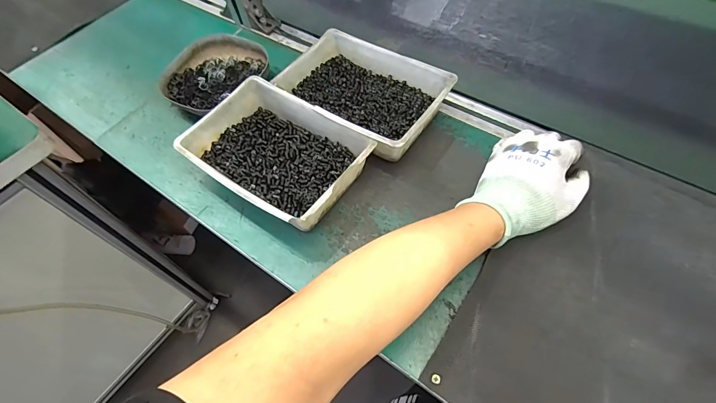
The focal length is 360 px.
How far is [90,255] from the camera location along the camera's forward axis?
68.3 cm

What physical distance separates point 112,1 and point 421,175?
0.702 m

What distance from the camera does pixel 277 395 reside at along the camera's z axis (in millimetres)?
204

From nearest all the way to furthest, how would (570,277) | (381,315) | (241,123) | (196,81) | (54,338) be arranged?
(381,315) < (570,277) < (241,123) < (196,81) < (54,338)

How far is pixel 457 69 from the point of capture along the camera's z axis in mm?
533

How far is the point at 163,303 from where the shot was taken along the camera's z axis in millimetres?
852

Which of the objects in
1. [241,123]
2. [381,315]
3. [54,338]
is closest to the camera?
[381,315]

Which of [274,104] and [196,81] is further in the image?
[196,81]

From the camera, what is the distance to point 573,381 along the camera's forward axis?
31.8 cm

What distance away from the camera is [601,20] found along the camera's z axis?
0.573 m

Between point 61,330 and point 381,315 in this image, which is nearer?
point 381,315

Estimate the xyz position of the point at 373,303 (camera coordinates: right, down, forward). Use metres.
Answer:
(0.011, 0.069, 0.245)

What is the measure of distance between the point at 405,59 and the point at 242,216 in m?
0.292

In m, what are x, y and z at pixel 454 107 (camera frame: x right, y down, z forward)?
(0.132, -0.129, 0.496)

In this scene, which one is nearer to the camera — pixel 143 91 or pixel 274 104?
pixel 274 104

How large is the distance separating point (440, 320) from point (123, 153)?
46.1 cm

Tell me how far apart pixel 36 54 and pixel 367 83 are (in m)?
0.587

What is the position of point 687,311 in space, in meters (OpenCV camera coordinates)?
(0.312, 0.104, 0.343)

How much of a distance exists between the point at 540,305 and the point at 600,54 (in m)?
0.405

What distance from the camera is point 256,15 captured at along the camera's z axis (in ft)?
1.957

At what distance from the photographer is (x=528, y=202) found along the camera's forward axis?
35.5cm

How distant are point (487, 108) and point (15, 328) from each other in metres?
0.864

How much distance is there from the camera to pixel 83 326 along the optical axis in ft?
2.401
